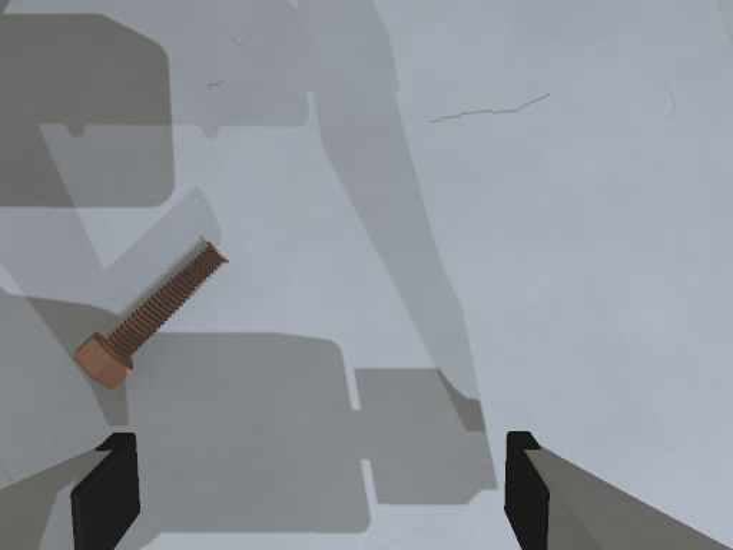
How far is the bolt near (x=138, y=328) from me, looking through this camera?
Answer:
~141 mm
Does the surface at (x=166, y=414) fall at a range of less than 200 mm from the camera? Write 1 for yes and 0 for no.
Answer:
1
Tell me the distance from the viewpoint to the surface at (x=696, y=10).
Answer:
~174 mm
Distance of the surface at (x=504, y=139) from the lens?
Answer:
~163 mm
